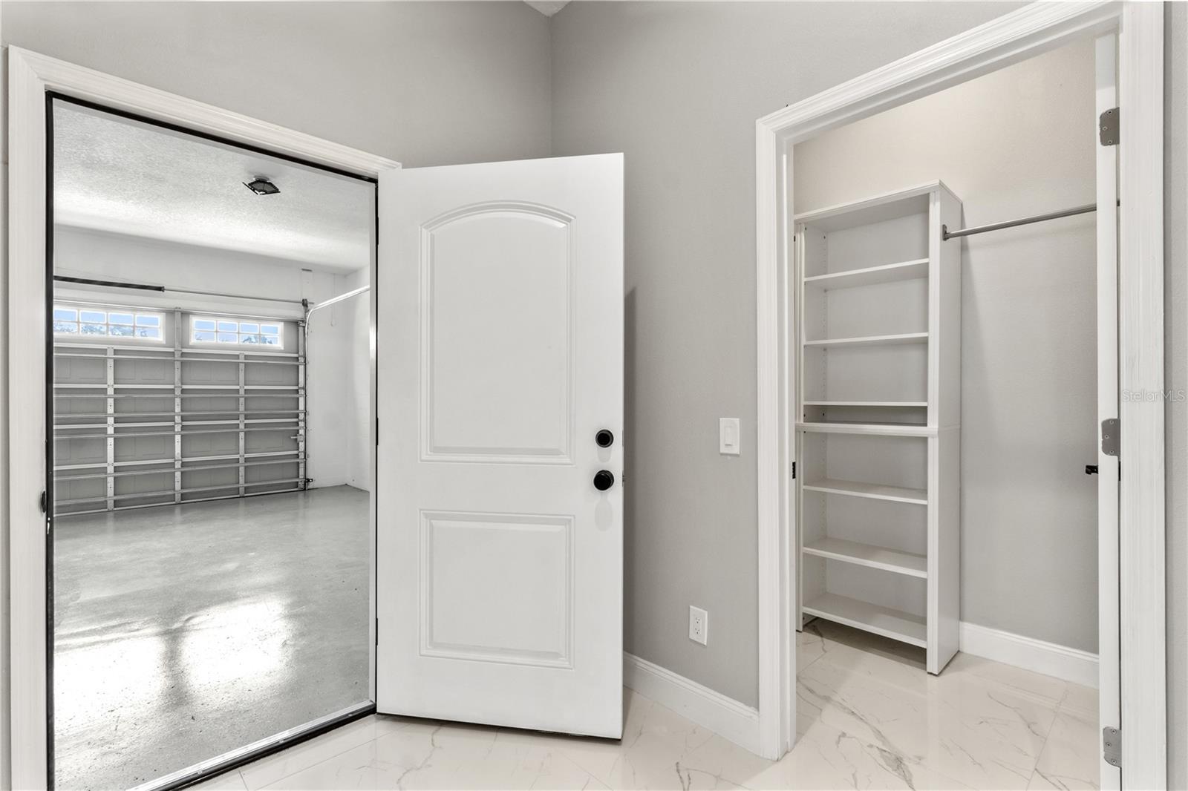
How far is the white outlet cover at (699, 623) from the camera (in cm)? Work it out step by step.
Endpoints: (698, 607), (697, 643)
True span ≈ 13.1 cm
Span in pixels = √((698 − 697)² + (643 − 607)²) = 36 px
Focal length ≈ 560 px
Distance from the camera = focal length × true span ÷ span in pixels = 560 × 13.1 ÷ 36 = 203.8 cm
